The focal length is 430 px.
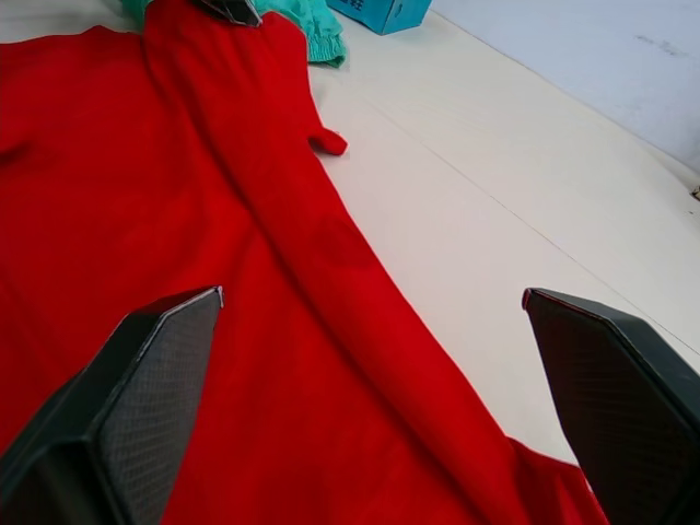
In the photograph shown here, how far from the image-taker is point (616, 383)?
2.69 inches

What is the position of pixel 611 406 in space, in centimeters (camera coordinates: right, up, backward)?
(4.3, -2.4, -6.9)

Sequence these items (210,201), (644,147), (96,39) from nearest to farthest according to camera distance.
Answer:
1. (210,201)
2. (96,39)
3. (644,147)

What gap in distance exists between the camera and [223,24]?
1.020 ft

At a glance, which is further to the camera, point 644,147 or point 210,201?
point 644,147

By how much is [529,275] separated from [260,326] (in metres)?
0.180

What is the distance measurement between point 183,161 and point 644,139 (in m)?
0.609

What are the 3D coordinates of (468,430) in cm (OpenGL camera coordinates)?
(5.0, -7.1, -17.8)

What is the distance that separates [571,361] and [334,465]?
4.27 inches

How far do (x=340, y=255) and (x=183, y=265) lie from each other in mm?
77

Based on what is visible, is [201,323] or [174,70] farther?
[174,70]

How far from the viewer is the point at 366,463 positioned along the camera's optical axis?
0.164 meters

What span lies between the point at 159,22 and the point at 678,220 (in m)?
0.487

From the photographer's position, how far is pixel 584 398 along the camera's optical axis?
7.7cm

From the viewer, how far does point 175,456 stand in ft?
0.247

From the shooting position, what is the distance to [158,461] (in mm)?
68

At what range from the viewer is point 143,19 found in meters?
0.341

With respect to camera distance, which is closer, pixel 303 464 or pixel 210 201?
pixel 303 464

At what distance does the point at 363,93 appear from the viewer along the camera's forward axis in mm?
397

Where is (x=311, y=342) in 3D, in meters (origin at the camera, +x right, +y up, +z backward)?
(-0.017, -0.038, -0.196)

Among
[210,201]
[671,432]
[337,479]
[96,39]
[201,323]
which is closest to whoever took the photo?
[671,432]

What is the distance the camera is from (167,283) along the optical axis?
0.193 m

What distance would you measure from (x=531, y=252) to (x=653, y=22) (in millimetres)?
456
